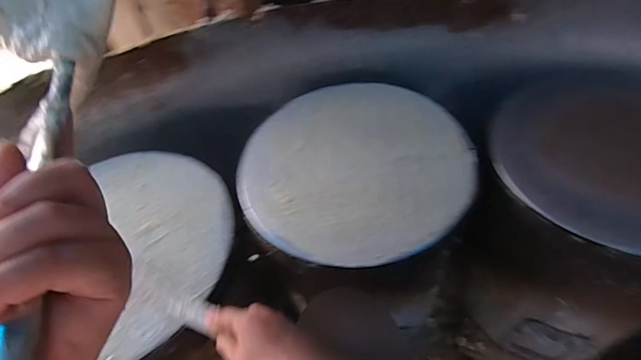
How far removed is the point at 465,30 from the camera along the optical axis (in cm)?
83.8

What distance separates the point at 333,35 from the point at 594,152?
20.89 inches

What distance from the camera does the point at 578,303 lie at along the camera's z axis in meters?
0.674

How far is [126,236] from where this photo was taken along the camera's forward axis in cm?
61.5

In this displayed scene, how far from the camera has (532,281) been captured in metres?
0.723

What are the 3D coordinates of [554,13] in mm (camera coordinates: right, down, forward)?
(440, -313, 756)

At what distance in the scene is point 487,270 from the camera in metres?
0.807

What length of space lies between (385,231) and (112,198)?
0.442 meters

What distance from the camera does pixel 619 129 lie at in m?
0.633

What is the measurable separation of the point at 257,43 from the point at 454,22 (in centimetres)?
40.6

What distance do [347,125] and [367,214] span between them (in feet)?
0.573

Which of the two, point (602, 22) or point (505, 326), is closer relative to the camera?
point (602, 22)

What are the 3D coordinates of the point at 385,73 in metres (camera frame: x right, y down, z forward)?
(0.152, -0.250, 0.948)

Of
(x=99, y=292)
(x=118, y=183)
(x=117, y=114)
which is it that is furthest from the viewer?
(x=117, y=114)

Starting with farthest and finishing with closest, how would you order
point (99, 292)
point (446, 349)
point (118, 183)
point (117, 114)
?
1. point (446, 349)
2. point (117, 114)
3. point (118, 183)
4. point (99, 292)

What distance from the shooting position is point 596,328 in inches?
28.05

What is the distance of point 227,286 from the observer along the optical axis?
1.934ft

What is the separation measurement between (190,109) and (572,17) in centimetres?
80.0

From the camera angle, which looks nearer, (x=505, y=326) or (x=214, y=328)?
(x=214, y=328)

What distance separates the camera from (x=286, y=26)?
2.615 ft

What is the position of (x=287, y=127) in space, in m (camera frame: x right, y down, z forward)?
(-0.058, -0.092, 0.713)

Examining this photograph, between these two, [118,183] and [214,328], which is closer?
[214,328]

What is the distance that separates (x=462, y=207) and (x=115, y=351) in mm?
518
